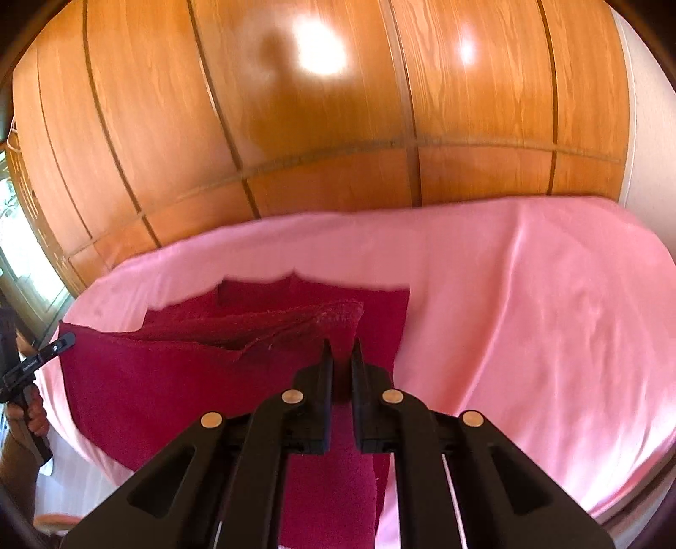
Can you tell how far the spot at (191, 174) is from the camera? I need it in m.
Answer:
roughly 0.495 m
Depth reading at the spot at (165, 105)? I need it in m.
Answer:
roughly 0.369 m
Give me the direct distance from the spot at (553, 297) to the spot at (404, 313). I need it in m.
Answer:
roughly 0.212 m
Estimate how far from the lens the spot at (542, 232) is. I need it in m.
Answer:
roughly 0.342 m
